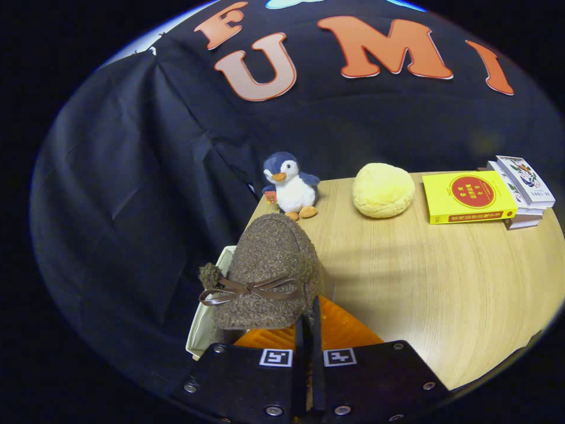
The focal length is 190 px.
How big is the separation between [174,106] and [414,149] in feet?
3.41

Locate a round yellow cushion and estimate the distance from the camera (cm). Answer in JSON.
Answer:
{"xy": [382, 189], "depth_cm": 41.1}

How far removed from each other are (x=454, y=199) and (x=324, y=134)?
505mm

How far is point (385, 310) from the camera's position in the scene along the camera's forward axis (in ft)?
0.99

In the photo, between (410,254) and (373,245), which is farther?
(373,245)

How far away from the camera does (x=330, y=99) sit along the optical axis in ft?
1.72

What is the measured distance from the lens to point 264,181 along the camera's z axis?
3.305 feet

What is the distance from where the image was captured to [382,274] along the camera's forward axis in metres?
0.36

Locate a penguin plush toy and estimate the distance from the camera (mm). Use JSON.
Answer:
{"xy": [291, 185], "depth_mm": 553}

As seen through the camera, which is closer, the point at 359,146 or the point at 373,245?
the point at 373,245

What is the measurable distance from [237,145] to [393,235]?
80.4cm

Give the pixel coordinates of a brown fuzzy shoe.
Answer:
(271, 271)

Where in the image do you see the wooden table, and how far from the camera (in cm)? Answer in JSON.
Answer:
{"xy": [457, 283], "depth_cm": 24.9}

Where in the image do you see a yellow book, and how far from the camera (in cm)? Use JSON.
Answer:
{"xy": [469, 196], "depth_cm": 31.8}

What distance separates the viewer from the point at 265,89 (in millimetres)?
576

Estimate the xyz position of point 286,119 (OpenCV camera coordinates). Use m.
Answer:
(0.005, -0.406, 0.661)

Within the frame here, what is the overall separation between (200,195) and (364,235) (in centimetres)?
75.9

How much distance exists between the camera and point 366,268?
1.287 feet

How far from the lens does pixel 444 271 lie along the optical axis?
0.29 metres

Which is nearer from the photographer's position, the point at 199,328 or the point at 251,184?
the point at 199,328

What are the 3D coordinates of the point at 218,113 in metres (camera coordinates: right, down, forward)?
(-0.311, -0.514, 0.743)

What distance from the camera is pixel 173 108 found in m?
0.68
